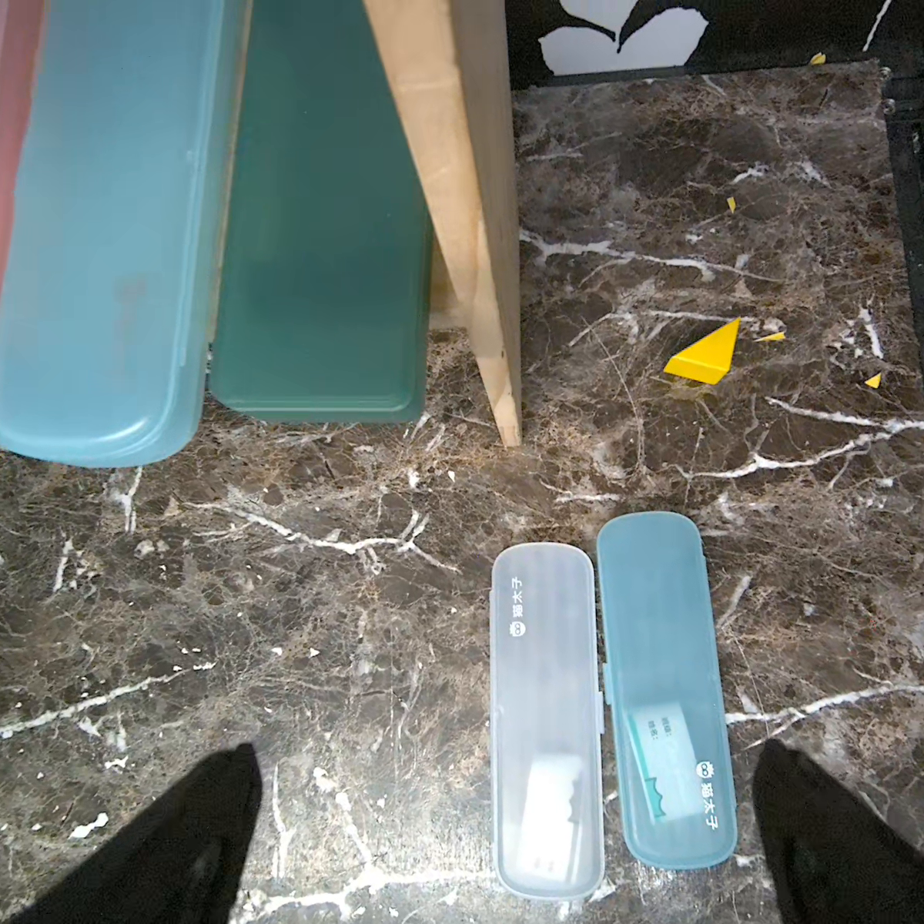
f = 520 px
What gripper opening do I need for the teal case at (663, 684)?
7.7 cm
